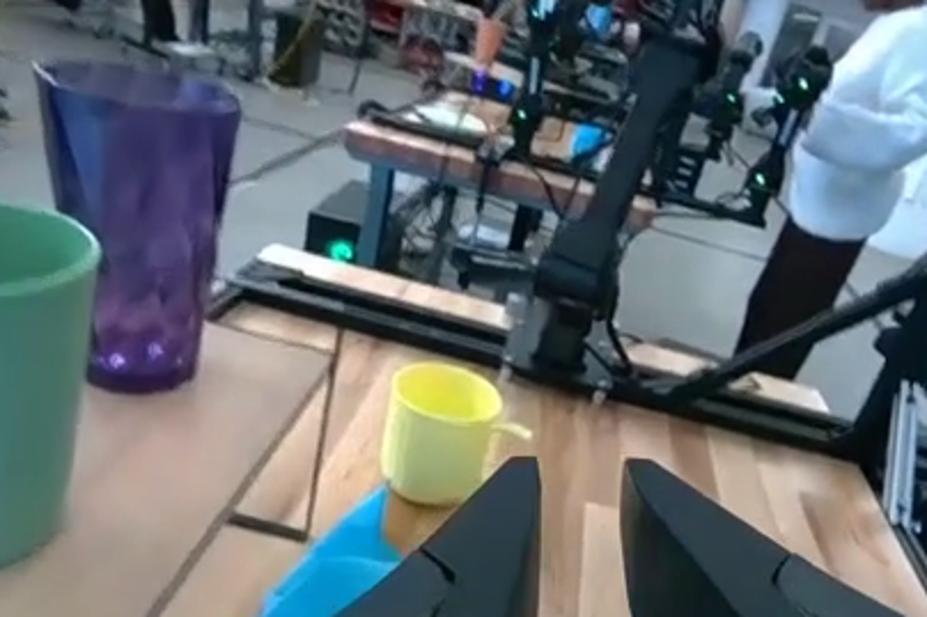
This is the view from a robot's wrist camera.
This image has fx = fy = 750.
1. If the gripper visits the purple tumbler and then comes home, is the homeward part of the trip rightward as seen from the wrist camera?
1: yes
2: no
1
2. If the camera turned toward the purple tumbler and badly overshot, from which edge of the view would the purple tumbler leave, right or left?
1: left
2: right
2
